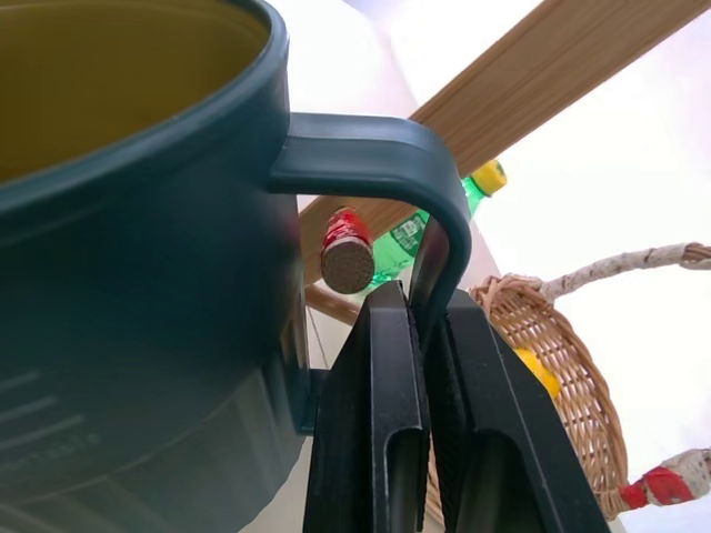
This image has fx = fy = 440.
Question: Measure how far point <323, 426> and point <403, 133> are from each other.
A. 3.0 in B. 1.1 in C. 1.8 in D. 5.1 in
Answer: C

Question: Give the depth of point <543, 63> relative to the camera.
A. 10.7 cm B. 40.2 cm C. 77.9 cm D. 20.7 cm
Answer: A

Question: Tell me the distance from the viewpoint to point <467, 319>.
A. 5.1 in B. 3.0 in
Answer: B

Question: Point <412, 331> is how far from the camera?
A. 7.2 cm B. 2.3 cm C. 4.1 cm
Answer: A

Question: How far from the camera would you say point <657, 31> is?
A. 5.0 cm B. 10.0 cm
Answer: B

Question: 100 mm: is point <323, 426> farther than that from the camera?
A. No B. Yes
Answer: A

